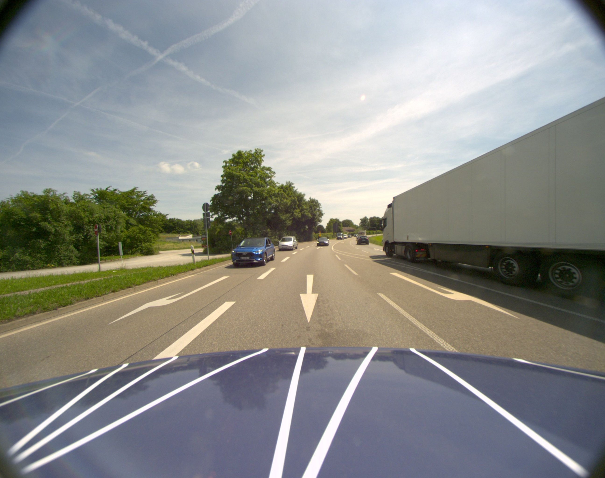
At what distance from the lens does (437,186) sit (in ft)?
29.6

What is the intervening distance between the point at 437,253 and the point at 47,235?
2584cm

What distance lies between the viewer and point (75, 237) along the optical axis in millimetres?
16719

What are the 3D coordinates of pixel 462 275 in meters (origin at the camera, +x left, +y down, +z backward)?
(-6.08, 1.31, -8.12)

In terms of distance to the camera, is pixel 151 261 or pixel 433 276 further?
pixel 151 261

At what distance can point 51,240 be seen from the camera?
15.4 m

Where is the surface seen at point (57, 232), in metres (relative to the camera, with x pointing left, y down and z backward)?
(18.32, -0.68, -15.79)

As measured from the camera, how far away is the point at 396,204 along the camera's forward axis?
45.2 feet

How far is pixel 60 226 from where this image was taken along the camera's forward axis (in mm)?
16171

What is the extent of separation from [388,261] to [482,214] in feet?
21.1

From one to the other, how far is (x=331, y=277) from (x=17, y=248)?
2150 centimetres

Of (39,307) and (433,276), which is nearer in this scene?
(39,307)

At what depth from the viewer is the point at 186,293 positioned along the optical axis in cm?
690

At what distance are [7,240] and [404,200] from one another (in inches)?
1063

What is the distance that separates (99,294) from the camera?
19.6 feet

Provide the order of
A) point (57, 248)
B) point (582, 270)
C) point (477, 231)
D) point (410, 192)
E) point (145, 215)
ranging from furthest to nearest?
point (145, 215)
point (57, 248)
point (410, 192)
point (477, 231)
point (582, 270)

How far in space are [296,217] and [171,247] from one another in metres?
38.3

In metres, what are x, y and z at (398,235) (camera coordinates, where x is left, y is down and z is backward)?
(-5.93, -0.36, -13.26)

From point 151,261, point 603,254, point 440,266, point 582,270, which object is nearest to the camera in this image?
point 603,254

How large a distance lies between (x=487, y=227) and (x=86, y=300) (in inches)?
456

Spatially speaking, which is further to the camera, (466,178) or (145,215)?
(145,215)

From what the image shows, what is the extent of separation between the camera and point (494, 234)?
632cm

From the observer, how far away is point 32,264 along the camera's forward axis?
14.5m
